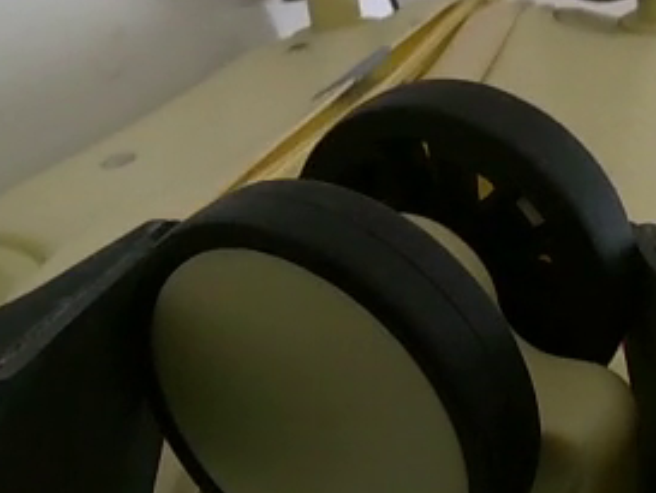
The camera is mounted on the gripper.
### depth from camera for the surface at column 198, row 304
Measure in centimetres.
11.6 centimeters

### Let me know the depth of the surface at column 618, row 465. Measure in centimetres.
11.9 centimeters

### Give me the depth of the surface at column 649, row 453. Measure in centimetres.
11.7 centimeters

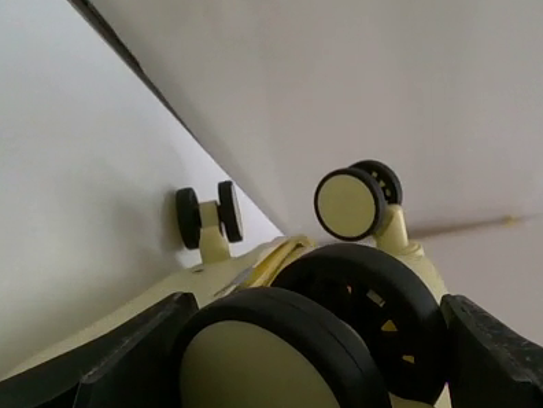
### depth from camera for the surface at column 96, row 143
Measure in centimetres.
38.5 centimeters

### Let me know the depth of the surface at column 280, row 76. Measure in centimetres.
50.4 centimeters

### Give me the depth of the surface at column 47, row 258. Measure in centimetres.
31.8 centimeters

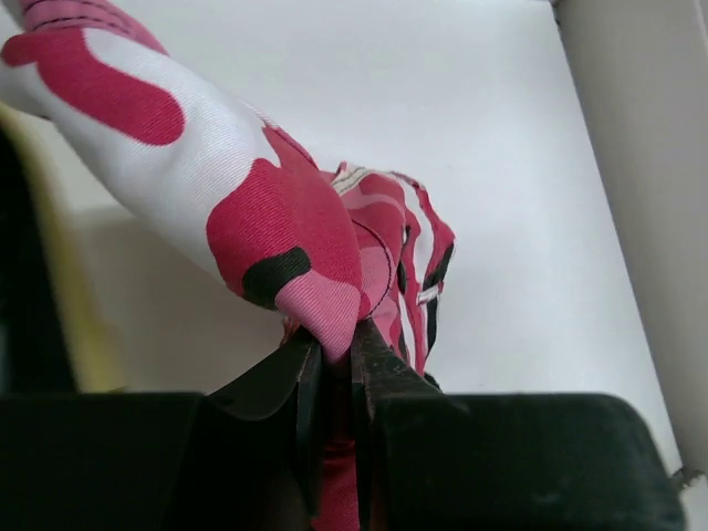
### depth from camera for the surface at column 59, row 81
Measure in centimetres.
11.7 centimeters

### Let me know the depth of the surface at column 281, row 485. Measure in centimetres.
6.2 centimeters

### Give me the depth of the surface at column 190, row 167. Measure in centimetres.
12.3 centimeters

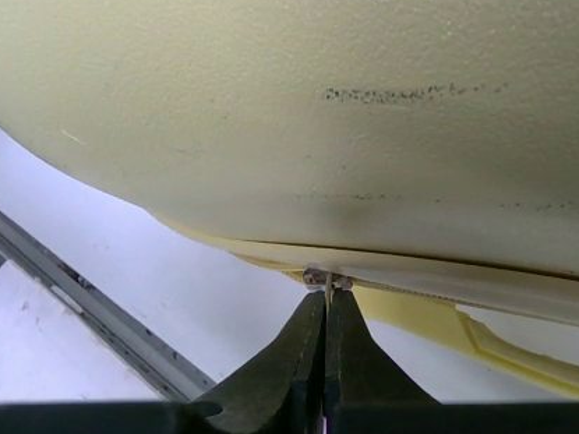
### depth from camera for the surface at column 39, row 362
Measure in centimetres.
39.6 centimeters

### Let me know the depth of the surface at column 20, row 360. Measure in centimetres.
40.7 centimeters

### Give me the depth of the surface at column 212, row 275. Measure in centimetres.
33.9 centimeters

